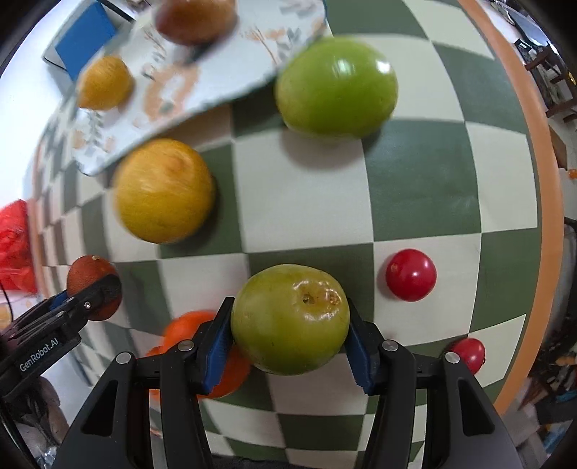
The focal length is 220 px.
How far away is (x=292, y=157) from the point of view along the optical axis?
0.121 m

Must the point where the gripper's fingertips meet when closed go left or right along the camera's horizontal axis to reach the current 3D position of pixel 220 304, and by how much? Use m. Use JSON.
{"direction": "left", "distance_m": 0.048}

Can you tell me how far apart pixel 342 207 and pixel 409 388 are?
0.095m

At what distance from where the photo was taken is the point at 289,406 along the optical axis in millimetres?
151

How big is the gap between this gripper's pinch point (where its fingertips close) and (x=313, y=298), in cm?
4.9

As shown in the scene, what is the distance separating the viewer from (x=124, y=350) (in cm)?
19.8

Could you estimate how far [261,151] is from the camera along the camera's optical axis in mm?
124

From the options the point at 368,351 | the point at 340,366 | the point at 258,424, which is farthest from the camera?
the point at 258,424

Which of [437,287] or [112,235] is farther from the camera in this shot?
[112,235]

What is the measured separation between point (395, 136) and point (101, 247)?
0.275 meters

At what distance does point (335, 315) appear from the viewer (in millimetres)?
83

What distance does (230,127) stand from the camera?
4.93 inches

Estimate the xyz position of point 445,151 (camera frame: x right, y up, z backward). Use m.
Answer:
(0.094, 0.055, -0.098)

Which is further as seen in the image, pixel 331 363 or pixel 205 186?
pixel 331 363

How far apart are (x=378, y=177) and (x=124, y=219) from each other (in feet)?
0.451

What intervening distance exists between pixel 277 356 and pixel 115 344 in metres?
0.267

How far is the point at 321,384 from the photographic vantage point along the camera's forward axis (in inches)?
5.53

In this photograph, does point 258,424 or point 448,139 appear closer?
point 448,139

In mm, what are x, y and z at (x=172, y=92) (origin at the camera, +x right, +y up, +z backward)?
(-86, 114, -122)

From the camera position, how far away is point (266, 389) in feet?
0.501

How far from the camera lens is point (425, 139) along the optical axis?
0.100 metres

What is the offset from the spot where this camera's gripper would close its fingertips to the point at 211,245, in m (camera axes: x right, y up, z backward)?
(-0.050, 0.036, -0.012)

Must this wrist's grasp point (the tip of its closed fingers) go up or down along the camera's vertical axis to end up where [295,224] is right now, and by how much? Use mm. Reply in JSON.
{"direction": "up", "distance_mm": 48}

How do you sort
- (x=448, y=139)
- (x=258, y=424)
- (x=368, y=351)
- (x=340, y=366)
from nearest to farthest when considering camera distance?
(x=368, y=351) < (x=448, y=139) < (x=340, y=366) < (x=258, y=424)

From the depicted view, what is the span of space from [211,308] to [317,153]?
0.411 feet

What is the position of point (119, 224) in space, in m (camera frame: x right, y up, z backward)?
(-0.154, 0.018, -0.162)

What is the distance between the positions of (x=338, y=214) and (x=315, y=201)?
1.5 cm
